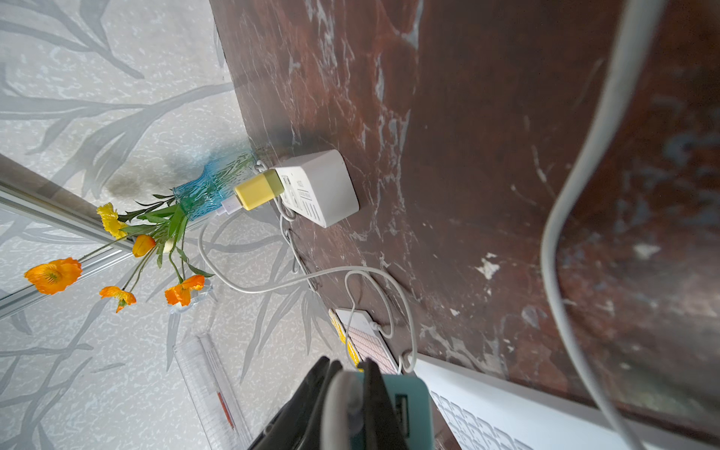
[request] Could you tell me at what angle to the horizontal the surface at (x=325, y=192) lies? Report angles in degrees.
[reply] 86
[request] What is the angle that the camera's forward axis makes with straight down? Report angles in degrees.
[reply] 69
